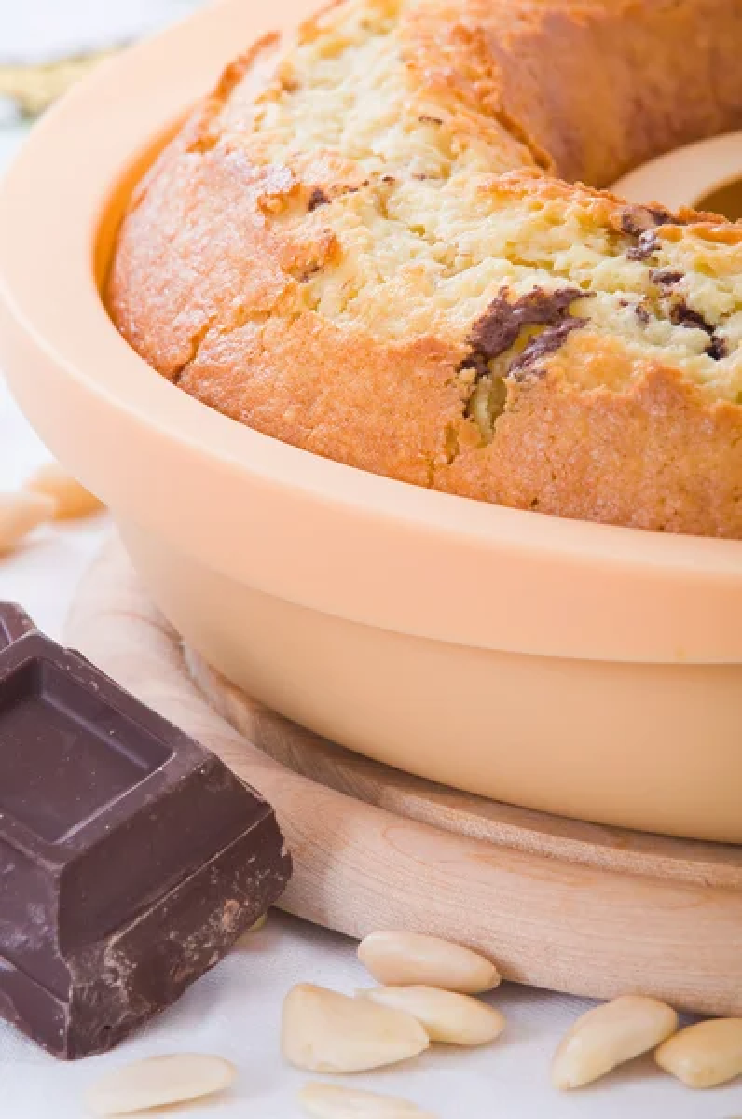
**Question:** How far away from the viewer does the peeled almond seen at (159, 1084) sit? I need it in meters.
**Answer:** Approximately 0.343 m.

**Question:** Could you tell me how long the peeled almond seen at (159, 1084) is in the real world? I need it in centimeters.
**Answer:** It's about 2.1 cm long.

